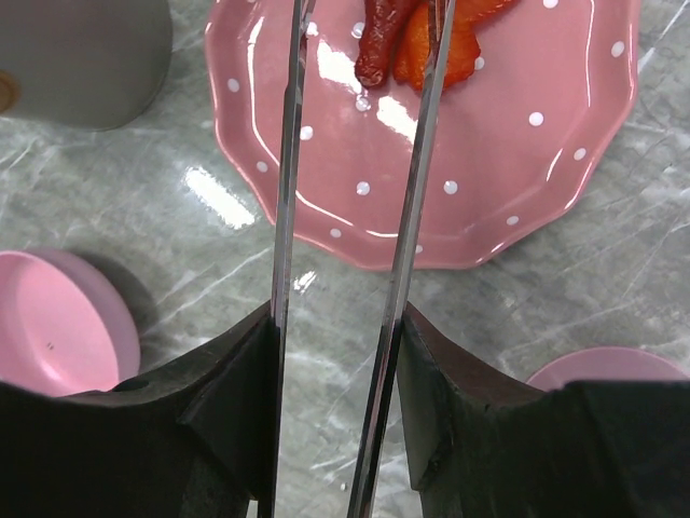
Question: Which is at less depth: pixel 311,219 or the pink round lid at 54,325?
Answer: Looks like pixel 311,219.

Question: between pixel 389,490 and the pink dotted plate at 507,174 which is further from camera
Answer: I think pixel 389,490.

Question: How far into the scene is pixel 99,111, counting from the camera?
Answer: 21.9 cm, roughly.

